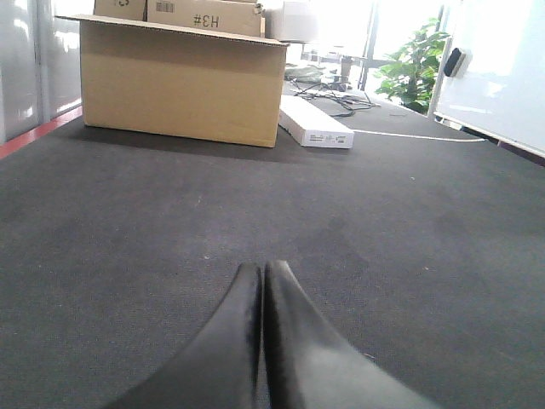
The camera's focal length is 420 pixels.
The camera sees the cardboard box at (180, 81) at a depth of 0.941 m.
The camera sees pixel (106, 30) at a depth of 0.900 m.
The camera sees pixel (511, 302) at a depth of 0.483 m.
